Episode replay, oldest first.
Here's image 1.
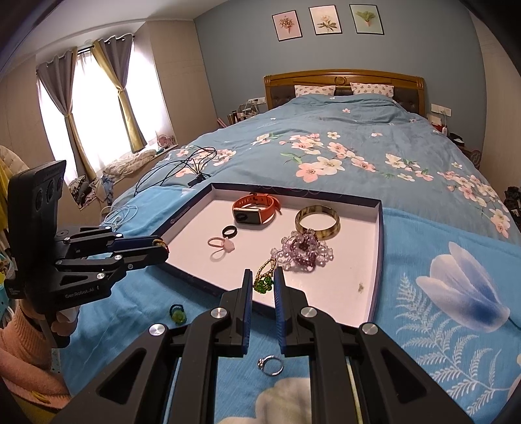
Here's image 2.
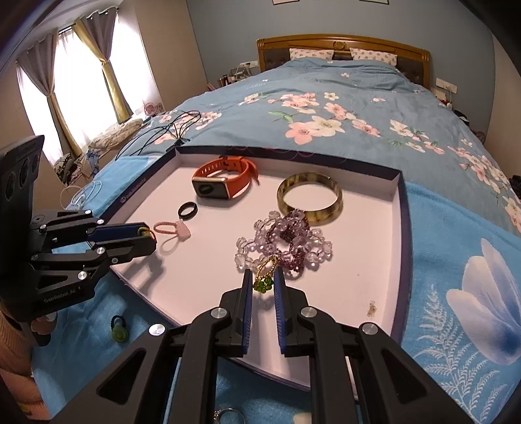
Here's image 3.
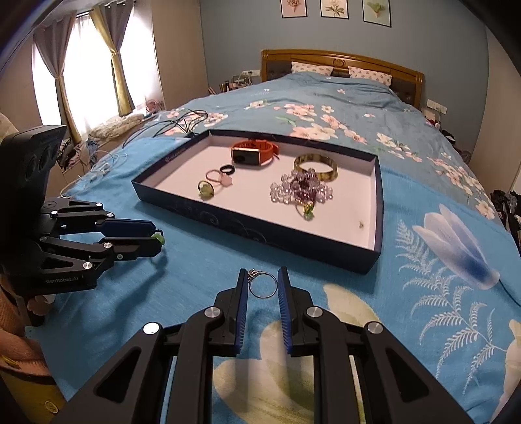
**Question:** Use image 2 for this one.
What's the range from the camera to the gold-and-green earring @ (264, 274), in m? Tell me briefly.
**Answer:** The gold-and-green earring @ (264, 274) sits about 0.13 m away.

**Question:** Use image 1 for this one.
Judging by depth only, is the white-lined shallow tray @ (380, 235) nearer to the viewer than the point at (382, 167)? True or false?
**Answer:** True.

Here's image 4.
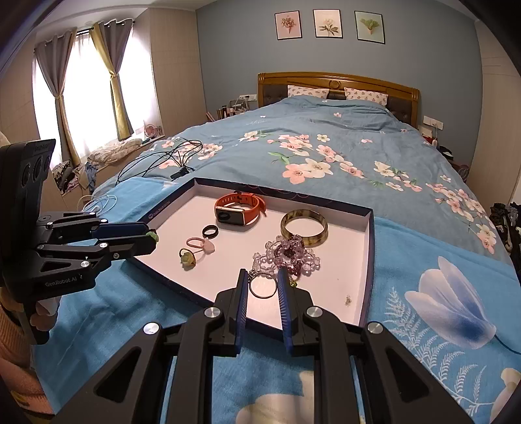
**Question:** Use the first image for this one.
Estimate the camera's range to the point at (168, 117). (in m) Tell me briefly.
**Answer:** 2.01 m from the camera.

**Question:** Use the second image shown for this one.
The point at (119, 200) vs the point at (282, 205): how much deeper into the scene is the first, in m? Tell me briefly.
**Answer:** The point at (119, 200) sits 0.03 m further back.

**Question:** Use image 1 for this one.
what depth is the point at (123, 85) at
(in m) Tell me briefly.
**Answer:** Estimated at 1.54 m.

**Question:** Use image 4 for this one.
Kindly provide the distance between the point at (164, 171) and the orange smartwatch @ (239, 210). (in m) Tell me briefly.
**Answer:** Estimated: 0.62 m.

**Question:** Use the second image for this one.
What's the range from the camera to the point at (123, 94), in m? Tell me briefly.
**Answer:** Roughly 1.57 m from the viewpoint.

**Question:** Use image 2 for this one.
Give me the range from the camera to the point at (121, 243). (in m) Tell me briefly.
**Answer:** About 0.13 m from the camera.

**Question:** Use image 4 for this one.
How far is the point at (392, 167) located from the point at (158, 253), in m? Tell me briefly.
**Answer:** I'd say 0.83 m.

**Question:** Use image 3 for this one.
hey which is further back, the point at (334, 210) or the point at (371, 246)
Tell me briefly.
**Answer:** The point at (334, 210) is the farther one.

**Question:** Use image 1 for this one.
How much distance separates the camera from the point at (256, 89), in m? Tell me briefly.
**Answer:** The point at (256, 89) sits about 2.11 m away.

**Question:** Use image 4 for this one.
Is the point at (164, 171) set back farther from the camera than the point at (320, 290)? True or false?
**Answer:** True.

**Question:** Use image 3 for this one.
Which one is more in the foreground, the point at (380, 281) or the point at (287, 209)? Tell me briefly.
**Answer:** Closer: the point at (380, 281)

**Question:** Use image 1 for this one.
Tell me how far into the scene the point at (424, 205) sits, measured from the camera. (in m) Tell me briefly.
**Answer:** Its depth is about 0.36 m.

